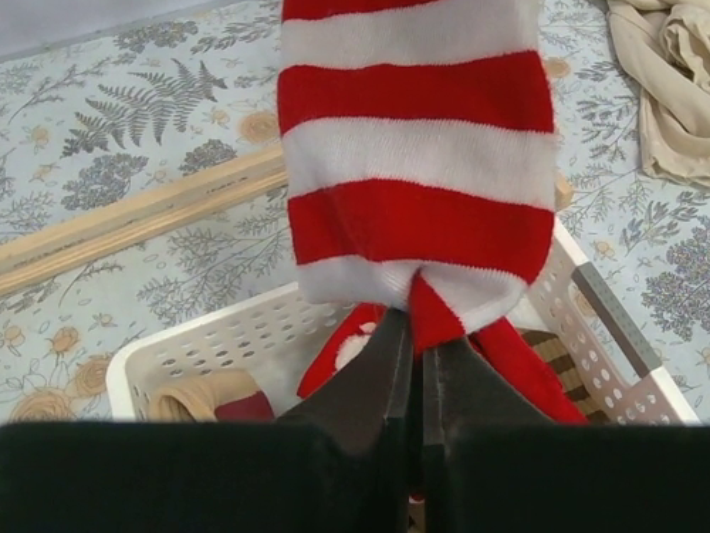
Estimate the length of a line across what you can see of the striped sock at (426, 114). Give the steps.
True size ≈ 5.9 cm
Edges: (280, 119), (550, 110)
Size in pixels = √((550 - 280)² + (119 - 110)²) = 270 px
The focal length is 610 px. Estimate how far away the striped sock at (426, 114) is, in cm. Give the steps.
Distance from the camera = focal length · true size / size in pixels = 610 · 5.9 / 270 = 13.3 cm
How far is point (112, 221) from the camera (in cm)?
44.9
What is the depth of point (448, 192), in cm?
12.1
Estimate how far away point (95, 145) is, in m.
0.533
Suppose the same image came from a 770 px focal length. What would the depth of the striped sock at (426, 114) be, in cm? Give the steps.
Distance from the camera = focal length · true size / size in pixels = 770 · 5.9 / 270 = 16.8 cm
